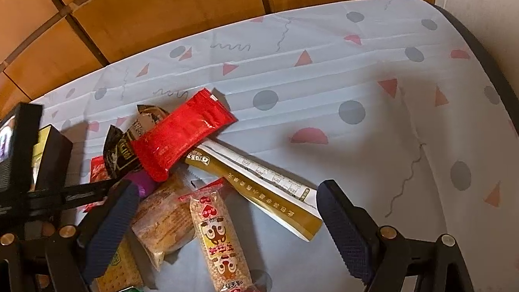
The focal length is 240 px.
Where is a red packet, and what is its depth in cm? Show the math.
Pixel: (182, 134)
Edges: (142, 166), (220, 101)
Apparent span = √((220 - 142)² + (166 - 101)²) = 102 px
Physical span ≈ 11.7 cm
Distance = focal length × physical span / apparent span = 240 × 11.7 / 102 = 27.5 cm
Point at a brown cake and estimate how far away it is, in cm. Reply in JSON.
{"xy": [162, 224], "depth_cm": 20.5}
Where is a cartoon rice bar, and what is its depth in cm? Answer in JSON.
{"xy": [223, 247], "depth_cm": 17.1}
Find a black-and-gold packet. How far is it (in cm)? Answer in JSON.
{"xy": [122, 149], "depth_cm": 27.3}
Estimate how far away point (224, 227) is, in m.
0.18
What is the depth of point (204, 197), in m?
0.20
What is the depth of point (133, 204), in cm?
10.3
